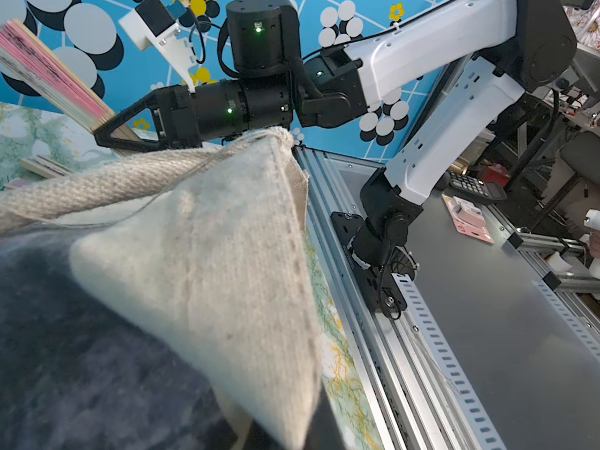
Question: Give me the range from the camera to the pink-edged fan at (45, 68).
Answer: 31.2 centimetres

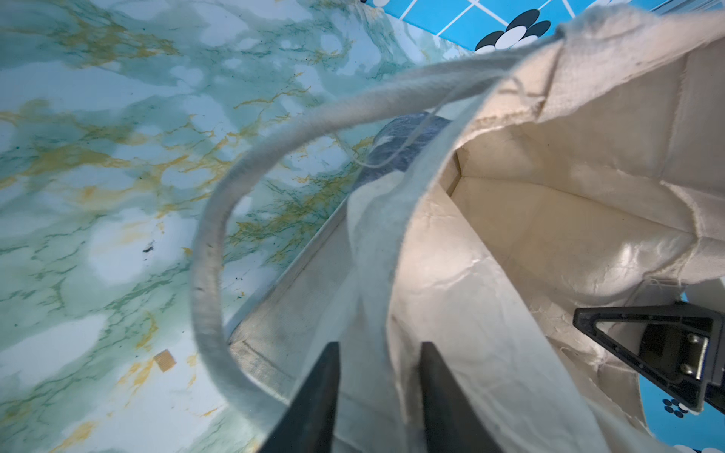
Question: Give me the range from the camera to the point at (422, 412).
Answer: 8.2 centimetres

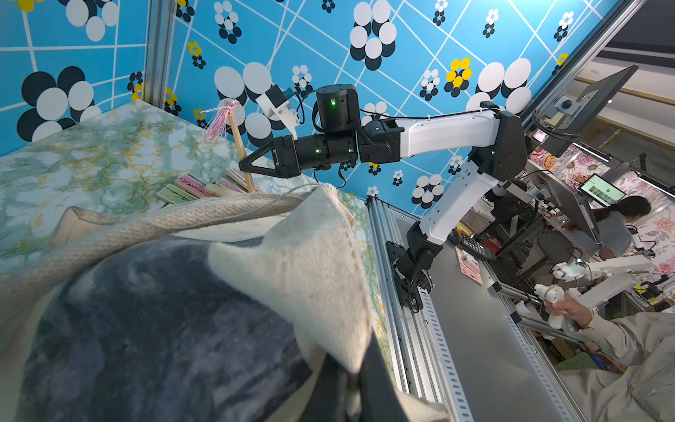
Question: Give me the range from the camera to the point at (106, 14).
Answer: 45.1 centimetres

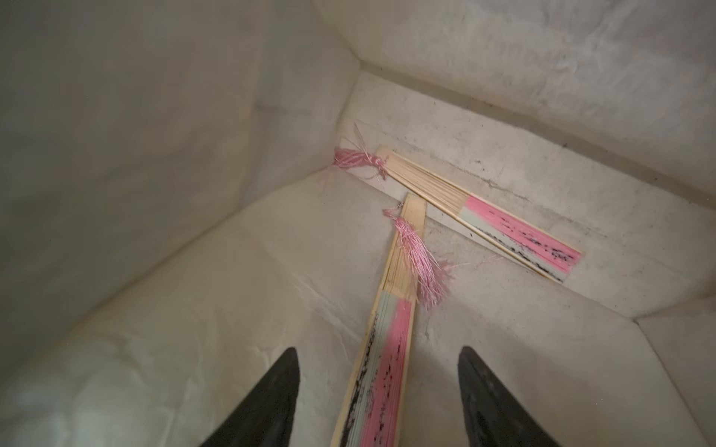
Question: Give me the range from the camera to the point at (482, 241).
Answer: 24.5 centimetres

